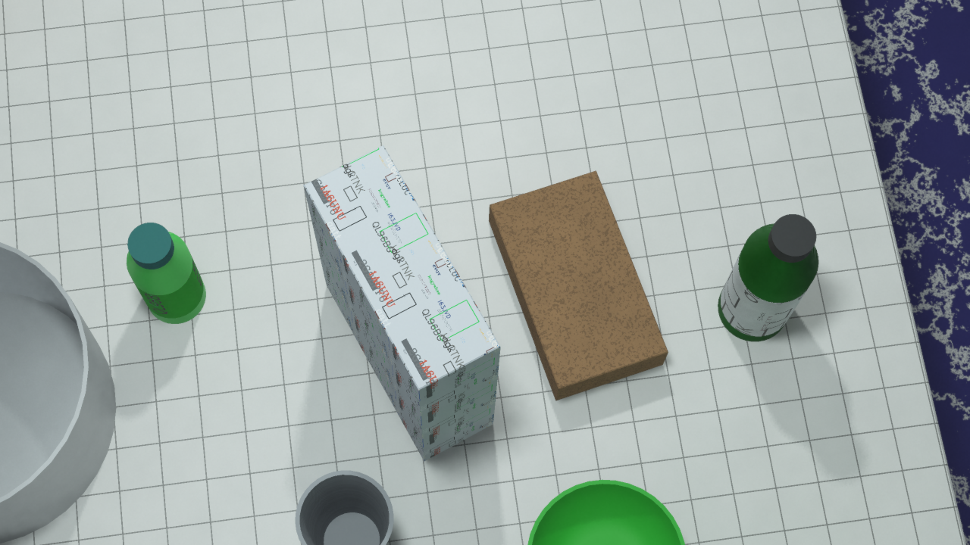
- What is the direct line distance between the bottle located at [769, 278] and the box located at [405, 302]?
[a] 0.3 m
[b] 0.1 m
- a
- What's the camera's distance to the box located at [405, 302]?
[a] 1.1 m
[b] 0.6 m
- a
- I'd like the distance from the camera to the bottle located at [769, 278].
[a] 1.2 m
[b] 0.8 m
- a
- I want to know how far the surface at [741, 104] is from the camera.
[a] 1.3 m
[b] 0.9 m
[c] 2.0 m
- a
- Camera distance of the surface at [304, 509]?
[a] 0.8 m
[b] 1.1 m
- b
